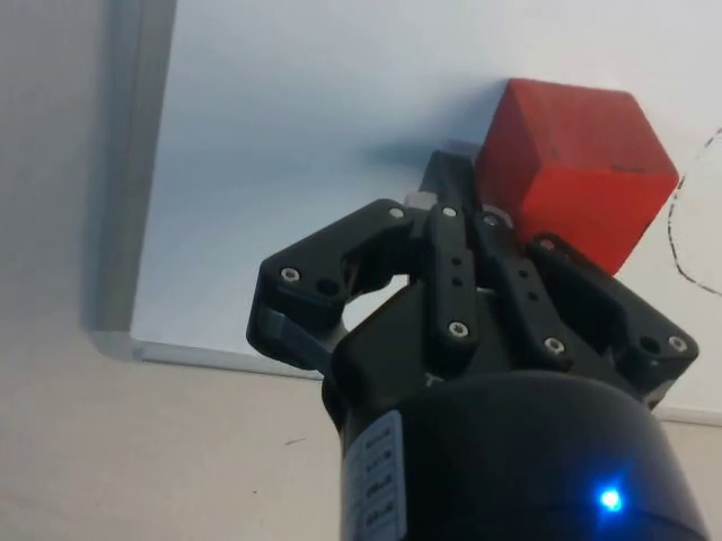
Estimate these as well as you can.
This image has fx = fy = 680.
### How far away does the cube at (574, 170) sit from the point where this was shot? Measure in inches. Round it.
7 in

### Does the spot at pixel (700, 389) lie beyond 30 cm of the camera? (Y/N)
Y

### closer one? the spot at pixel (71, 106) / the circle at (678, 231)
the spot at pixel (71, 106)

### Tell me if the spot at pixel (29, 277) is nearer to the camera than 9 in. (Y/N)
N

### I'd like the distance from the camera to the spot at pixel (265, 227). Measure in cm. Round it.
31 cm

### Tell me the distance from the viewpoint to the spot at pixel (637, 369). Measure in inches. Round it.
6 in

